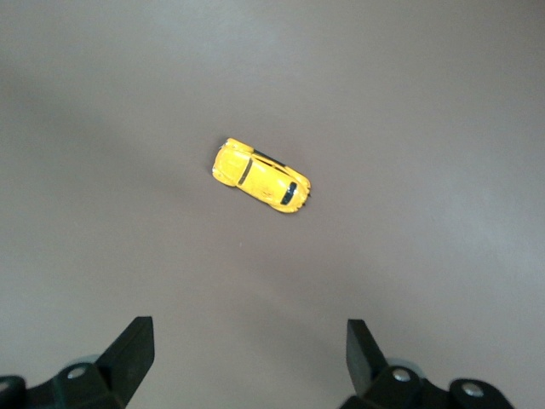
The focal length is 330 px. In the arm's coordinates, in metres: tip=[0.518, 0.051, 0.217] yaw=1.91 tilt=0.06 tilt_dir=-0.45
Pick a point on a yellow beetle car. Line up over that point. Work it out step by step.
Yellow beetle car: at (241, 166)
Where the gripper would land: (271, 228)
Offset right in the image ≈ -0.029 m
Offset up in the image ≈ 0.071 m
Image right, in the arm's axes = (cos(yaw), sin(yaw)) = (cos(1.91), sin(1.91)) = (-0.333, 0.943)
Image up, in the arm's axes = (-sin(yaw), cos(yaw)) = (-0.943, -0.333)
Move = offset right * image right + offset up * image up = -0.029 * (-0.333, 0.943) + 0.071 * (-0.943, -0.333) = (-0.057, -0.051) m
New position = tip + move = (0.518, 0.051) + (-0.057, -0.051) = (0.461, 0.000) m
Length of the move = sqrt((-0.057)^2 + (-0.051)^2) = 0.076 m
Lined up to begin with (within 0.02 m)? 0.076 >= 0.02, so no
